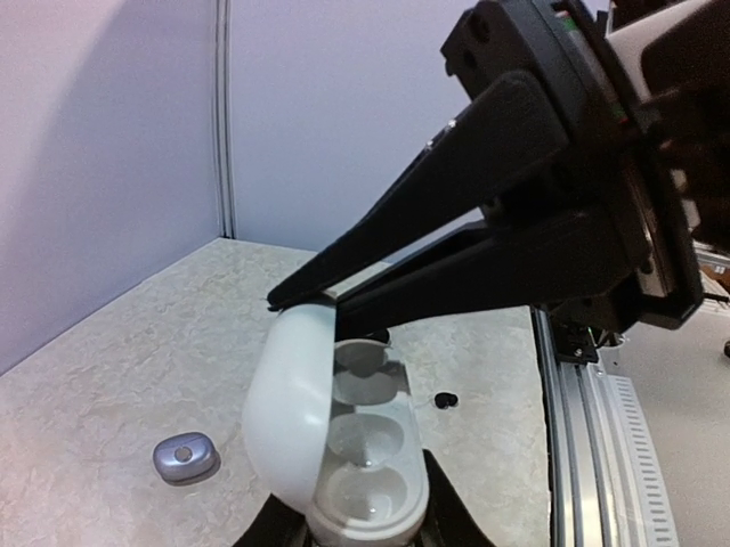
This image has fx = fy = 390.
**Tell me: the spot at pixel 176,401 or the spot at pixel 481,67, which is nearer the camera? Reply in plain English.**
The spot at pixel 481,67 is nearer the lens.

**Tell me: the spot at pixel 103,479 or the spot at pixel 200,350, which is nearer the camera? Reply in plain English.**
The spot at pixel 103,479 is nearer the lens.

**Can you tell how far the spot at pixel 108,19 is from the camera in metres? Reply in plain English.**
0.472 metres.

